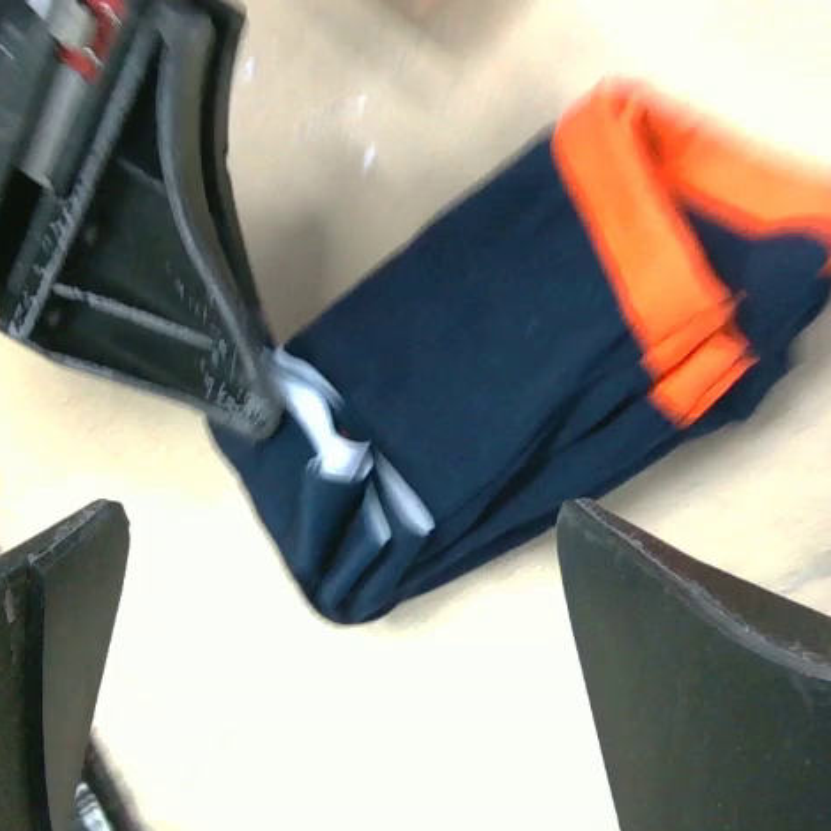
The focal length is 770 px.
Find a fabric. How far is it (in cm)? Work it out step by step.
Position in the image: (577, 322)
Edges: (288, 564), (783, 161)
Span in pixels = sqrt((783 - 288)**2 + (564 - 161)**2) = 638 px
Real span ~ 17.4 cm
Distance = focal length * real span / span in pixels = 770 * 17.4 / 638 = 21.0 cm
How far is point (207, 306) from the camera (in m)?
0.21
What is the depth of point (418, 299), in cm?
23.6
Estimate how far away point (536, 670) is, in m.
0.22
